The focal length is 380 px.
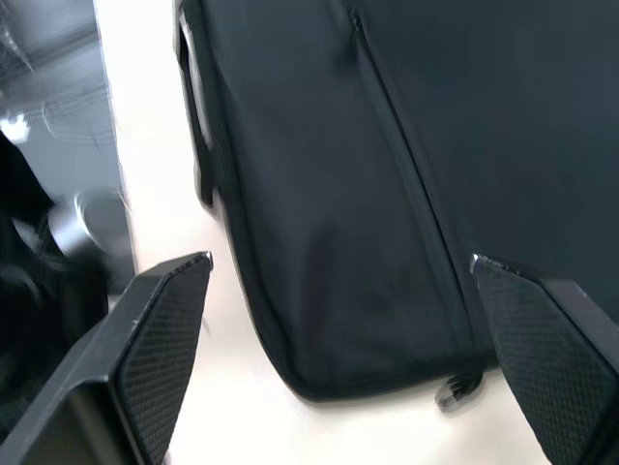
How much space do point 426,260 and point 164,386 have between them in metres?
0.142

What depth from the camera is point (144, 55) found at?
314mm

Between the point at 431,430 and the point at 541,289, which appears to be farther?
the point at 431,430

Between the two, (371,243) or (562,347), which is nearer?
(562,347)

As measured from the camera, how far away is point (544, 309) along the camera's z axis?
73mm

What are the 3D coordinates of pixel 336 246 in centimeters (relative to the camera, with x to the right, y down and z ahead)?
(1.4, 0.8, 19.4)

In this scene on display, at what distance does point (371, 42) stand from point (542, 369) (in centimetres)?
19.1

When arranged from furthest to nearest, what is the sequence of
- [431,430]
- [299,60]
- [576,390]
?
[299,60] → [431,430] → [576,390]

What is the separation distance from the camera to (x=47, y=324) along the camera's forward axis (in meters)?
0.305

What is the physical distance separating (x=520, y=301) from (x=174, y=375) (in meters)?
0.073

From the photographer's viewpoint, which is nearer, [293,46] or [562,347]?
[562,347]

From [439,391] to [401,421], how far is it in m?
0.021

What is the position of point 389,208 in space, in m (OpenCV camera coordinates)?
(0.041, -0.011, 0.191)

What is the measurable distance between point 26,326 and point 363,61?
0.307 m

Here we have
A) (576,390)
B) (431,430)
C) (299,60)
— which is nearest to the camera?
(576,390)

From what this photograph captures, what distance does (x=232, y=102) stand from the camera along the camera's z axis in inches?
8.81

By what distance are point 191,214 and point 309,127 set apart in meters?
0.088

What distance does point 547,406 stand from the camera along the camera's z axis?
0.072m

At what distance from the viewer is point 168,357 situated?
73mm

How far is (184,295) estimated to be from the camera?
8.3 cm

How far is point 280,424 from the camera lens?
0.174m

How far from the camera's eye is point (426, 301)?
0.596 ft

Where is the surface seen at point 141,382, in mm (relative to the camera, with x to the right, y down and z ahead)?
(-27, 25, 63)
